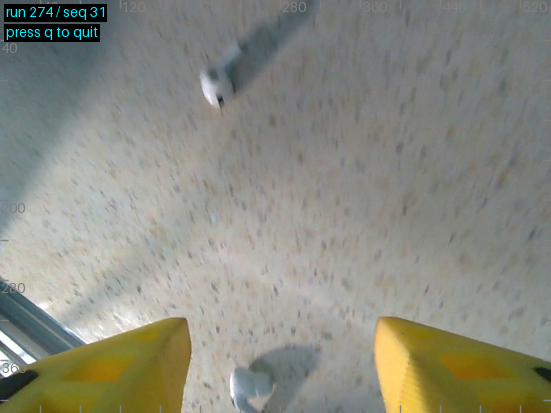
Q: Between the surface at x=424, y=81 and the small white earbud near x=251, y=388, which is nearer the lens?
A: surface at x=424, y=81
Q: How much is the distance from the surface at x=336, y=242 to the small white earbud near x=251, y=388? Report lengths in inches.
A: 3.6
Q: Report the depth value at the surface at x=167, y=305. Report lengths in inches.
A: 8.1
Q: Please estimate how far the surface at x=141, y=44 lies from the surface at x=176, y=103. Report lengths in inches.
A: 1.8
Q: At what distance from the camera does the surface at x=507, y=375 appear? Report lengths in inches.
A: 2.4
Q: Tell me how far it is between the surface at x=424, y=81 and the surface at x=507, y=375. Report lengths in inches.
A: 4.6
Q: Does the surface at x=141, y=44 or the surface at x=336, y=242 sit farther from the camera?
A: surface at x=141, y=44
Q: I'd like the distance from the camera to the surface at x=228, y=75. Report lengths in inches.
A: 6.8
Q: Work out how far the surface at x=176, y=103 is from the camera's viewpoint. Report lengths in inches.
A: 7.6
